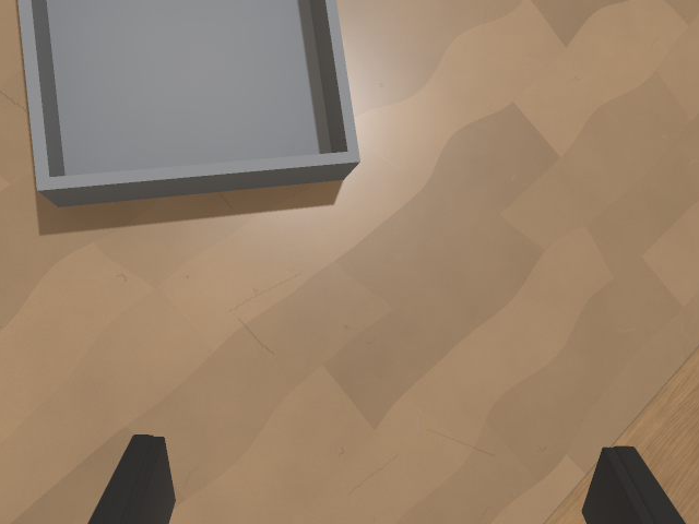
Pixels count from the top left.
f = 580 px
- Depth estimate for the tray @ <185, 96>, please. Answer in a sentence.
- The z-distance from the camera to the tray @ <185, 96> is 23 cm.
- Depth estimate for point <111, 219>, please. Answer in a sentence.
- The z-distance from the camera to point <111, 219> is 22 cm.
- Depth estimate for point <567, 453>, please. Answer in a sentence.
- The z-distance from the camera to point <567, 453> is 25 cm.
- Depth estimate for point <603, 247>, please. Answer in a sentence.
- The z-distance from the camera to point <603, 247> is 27 cm.
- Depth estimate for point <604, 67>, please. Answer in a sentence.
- The z-distance from the camera to point <604, 67> is 28 cm.
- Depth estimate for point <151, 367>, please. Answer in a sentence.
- The z-distance from the camera to point <151, 367> is 22 cm.
